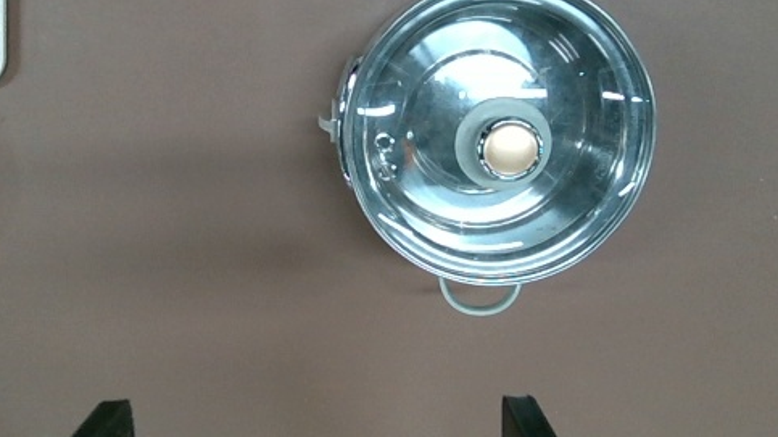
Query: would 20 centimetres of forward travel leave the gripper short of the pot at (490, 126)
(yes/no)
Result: yes
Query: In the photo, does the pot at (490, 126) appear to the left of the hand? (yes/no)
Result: no
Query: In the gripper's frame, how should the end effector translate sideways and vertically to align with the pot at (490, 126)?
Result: right: 10.7 centimetres, up: 6.6 centimetres
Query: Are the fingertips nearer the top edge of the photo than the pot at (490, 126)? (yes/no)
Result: no
